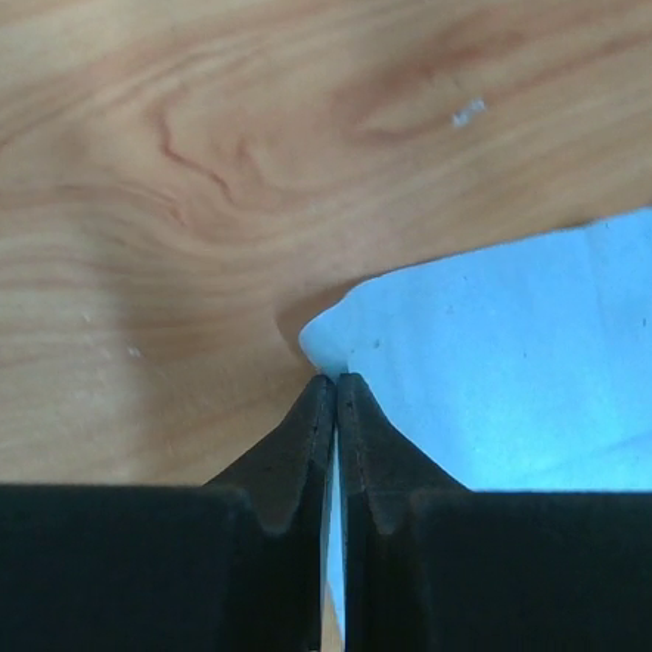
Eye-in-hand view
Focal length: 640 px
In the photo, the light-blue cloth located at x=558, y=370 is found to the right of the gripper.
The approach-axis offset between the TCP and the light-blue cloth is 0.012 metres.
